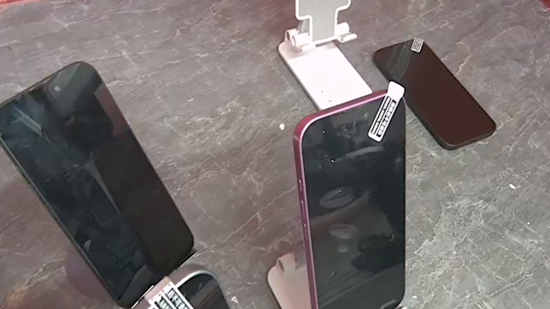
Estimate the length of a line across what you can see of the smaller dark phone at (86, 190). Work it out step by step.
Real span ~ 6.9 cm
Endpoints: (52, 214), (144, 153)
Apparent span = sqrt((144 - 52)**2 + (214 - 153)**2) = 110 px
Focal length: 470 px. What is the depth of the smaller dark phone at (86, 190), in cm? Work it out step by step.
Distance from the camera = focal length * real span / apparent span = 470 * 6.9 / 110 = 29.5 cm
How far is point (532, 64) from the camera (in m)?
0.571
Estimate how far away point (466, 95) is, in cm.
51.3
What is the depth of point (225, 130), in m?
0.460
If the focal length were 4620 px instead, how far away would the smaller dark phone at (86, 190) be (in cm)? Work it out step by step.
Distance from the camera = focal length * real span / apparent span = 4620 * 6.9 / 110 = 289.8 cm
